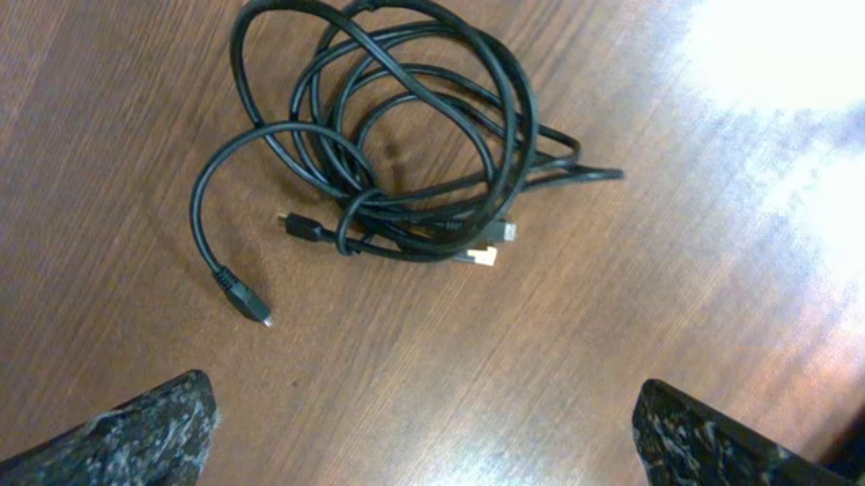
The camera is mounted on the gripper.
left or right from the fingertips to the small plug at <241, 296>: left
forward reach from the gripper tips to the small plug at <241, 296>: 15.1 cm
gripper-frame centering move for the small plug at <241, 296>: left: 11.5 cm, then down: 7.1 cm
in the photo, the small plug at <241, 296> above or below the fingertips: above
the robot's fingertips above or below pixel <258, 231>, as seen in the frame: below
